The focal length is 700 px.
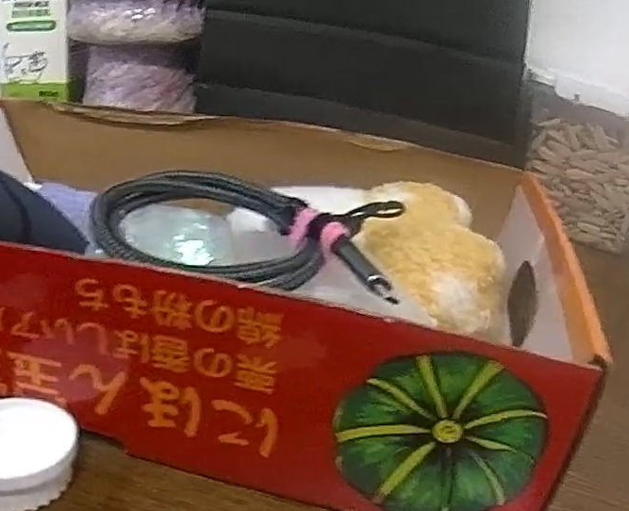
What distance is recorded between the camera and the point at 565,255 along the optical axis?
0.252m

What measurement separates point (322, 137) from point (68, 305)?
0.229 meters

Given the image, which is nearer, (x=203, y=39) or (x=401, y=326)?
(x=401, y=326)

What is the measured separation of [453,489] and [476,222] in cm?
22.2

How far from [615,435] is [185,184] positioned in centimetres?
21.1

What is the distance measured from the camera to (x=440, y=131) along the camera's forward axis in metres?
0.531

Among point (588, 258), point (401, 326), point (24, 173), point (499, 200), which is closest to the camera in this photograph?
point (401, 326)

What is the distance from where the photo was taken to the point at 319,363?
18.5 centimetres

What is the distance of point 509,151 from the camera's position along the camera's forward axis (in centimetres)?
52.0

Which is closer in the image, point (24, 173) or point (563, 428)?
point (563, 428)

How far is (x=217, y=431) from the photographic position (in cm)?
20.1

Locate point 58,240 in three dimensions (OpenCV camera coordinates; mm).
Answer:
(-104, -9, 278)

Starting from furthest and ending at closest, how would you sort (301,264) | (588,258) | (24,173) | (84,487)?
(588,258) > (24,173) > (301,264) > (84,487)

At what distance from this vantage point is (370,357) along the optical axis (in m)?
0.181

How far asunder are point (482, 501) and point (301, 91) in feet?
1.373

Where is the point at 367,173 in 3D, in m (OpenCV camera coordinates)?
(0.030, -0.046, 0.395)

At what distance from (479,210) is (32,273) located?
265mm

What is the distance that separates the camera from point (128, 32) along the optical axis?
56.4cm

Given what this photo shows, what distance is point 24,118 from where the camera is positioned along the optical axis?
42.2 cm

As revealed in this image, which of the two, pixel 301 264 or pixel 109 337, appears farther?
pixel 301 264

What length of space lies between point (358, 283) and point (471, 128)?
0.314 meters

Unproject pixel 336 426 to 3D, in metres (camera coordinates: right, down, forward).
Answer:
(0.006, 0.047, 0.192)

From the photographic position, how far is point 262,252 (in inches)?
10.43
